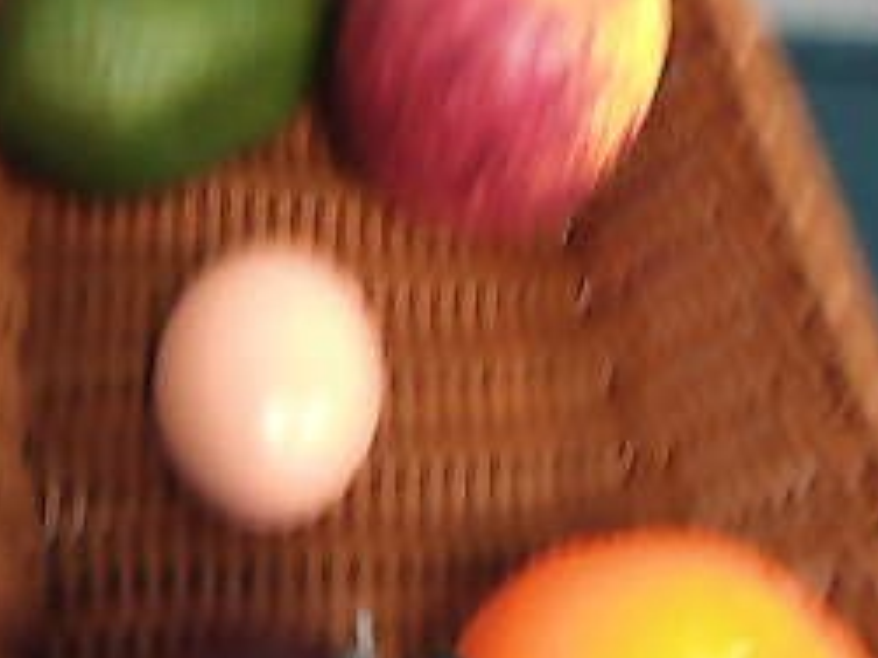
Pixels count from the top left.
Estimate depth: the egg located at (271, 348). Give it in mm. 295 mm
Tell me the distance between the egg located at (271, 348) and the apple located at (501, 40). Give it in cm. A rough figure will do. 8 cm
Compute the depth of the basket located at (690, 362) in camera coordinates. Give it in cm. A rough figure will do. 34 cm
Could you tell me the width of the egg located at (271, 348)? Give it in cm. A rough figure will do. 4 cm
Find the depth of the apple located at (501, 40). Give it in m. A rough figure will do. 0.32 m
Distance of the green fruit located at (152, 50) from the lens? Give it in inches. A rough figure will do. 12 in
